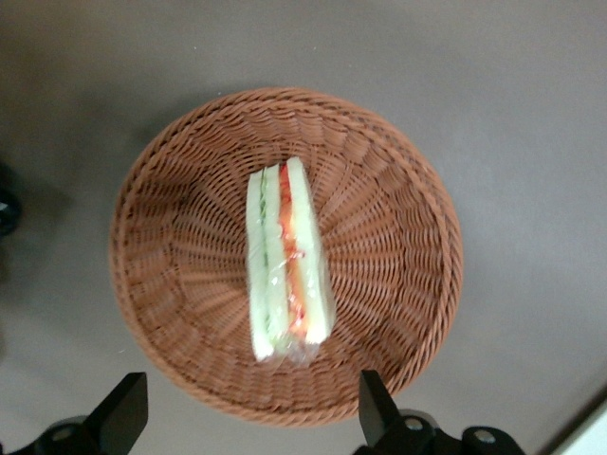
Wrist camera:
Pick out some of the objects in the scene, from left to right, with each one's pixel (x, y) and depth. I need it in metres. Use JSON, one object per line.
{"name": "wrapped sandwich", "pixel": [292, 310], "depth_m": 0.238}
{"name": "brown wicker basket", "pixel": [390, 226], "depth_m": 0.326}

